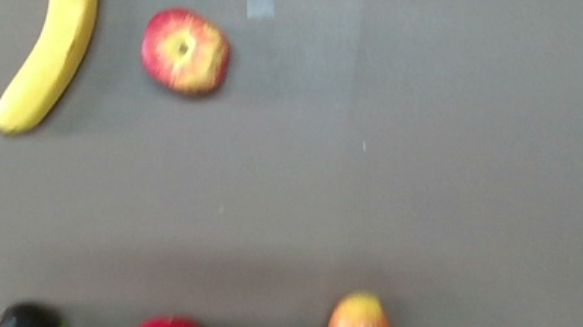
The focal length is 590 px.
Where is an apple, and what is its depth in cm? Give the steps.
Position in the image: (186, 50)
Opposite edges: (145, 32), (225, 71)
Size in pixels = sqrt((225 - 145)^2 + (71 - 32)^2) = 89 px
True size ≈ 7.1 cm
Distance = focal length * true size / size in pixels = 590 * 7.1 / 89 = 47.1 cm
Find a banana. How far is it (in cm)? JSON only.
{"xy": [51, 64], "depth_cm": 49.4}
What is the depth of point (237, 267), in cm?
55.9
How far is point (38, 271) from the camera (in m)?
0.556
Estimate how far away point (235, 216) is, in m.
0.551
